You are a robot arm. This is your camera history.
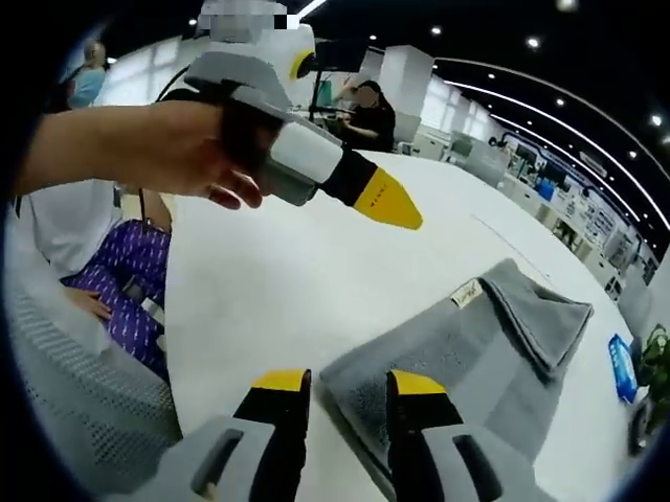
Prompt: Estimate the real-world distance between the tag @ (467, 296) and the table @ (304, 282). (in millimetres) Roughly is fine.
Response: 160 mm

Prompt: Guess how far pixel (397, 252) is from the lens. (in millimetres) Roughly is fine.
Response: 266 mm

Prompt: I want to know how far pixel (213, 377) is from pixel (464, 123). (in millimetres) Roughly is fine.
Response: 6668 mm

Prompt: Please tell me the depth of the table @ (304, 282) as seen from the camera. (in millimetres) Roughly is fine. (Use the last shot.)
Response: 202 mm

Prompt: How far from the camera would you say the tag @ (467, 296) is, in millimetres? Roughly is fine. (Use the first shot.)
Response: 196 mm

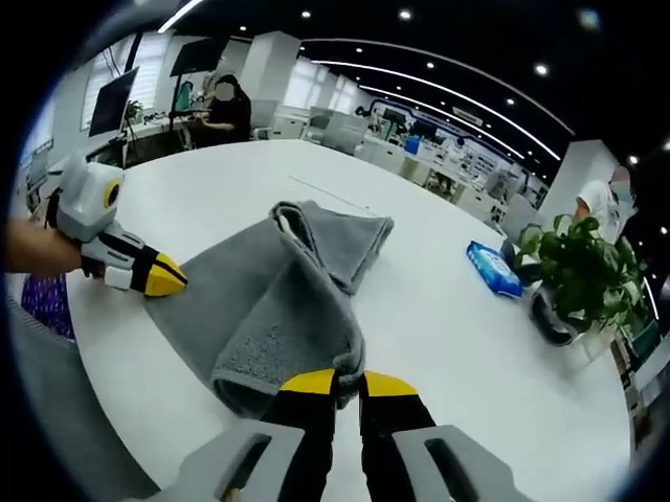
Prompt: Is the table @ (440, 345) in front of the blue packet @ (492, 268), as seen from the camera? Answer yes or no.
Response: yes

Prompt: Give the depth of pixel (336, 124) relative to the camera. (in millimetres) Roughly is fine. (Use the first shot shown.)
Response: 1644 mm

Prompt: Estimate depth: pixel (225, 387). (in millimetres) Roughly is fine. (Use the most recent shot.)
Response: 139 mm

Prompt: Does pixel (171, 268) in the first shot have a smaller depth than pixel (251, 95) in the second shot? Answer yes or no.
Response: yes

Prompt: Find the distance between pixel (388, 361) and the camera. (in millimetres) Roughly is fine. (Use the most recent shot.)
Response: 215 mm

